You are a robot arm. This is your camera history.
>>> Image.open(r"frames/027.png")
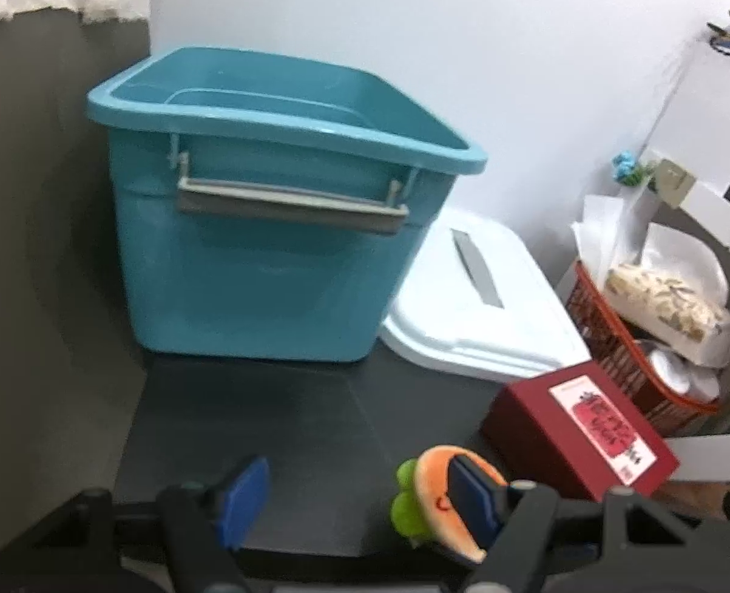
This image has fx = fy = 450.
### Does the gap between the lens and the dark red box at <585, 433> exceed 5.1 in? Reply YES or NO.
YES

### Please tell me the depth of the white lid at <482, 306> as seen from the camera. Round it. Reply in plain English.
Estimated at 14 in.

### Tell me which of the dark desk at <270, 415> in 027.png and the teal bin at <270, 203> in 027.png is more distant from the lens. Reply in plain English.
The dark desk.

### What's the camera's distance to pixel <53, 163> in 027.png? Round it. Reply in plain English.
Estimated at 8 in.

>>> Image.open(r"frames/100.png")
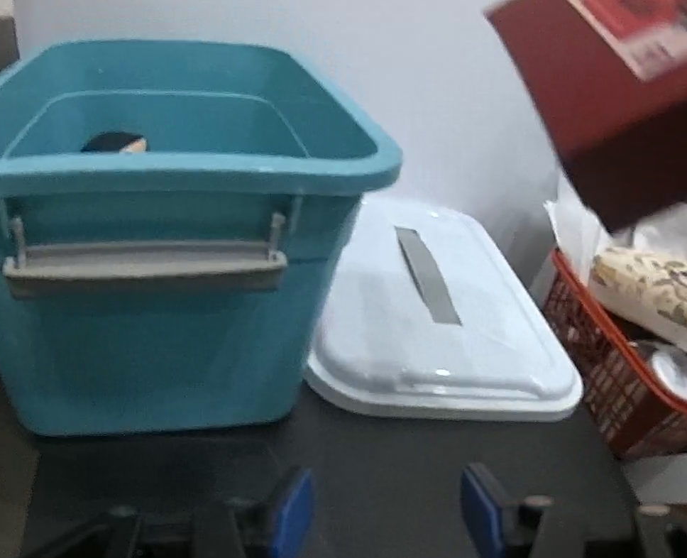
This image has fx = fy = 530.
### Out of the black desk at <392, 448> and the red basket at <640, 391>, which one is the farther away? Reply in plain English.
The red basket is farther.

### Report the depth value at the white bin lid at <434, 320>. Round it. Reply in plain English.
Maybe 14 in.

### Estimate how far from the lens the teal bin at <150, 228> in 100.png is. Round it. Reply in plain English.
I'd say 7 in.

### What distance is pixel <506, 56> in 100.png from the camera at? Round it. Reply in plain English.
18 in.

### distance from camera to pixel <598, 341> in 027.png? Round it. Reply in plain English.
16 in, roughly.

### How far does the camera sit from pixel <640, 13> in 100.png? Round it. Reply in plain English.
Approximately 5 in.

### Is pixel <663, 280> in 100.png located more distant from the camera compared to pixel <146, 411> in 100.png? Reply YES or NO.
YES

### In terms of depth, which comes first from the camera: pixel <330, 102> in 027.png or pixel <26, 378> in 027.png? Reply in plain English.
The closer one is pixel <26, 378> in 027.png.

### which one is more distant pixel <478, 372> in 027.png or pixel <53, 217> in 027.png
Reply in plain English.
It would be pixel <478, 372> in 027.png.

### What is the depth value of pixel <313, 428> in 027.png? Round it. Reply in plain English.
The depth is 9 in.

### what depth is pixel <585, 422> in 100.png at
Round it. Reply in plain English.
It's about 13 in away.

